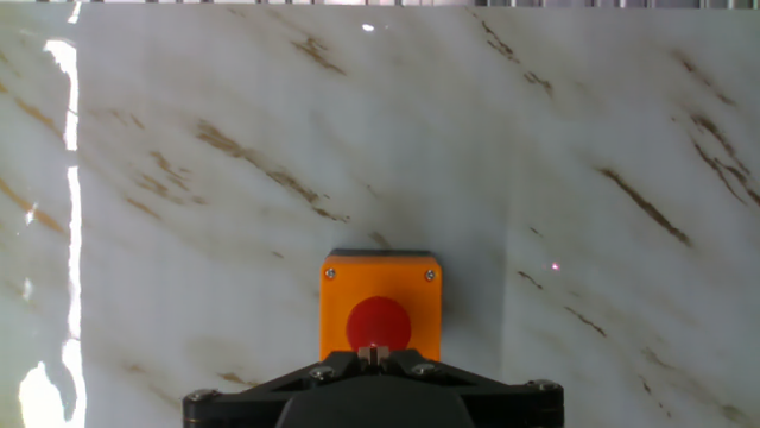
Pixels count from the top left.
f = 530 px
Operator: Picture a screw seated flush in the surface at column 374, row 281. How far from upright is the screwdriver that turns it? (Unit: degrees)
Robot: around 5 degrees
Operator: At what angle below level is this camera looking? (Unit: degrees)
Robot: around 84 degrees
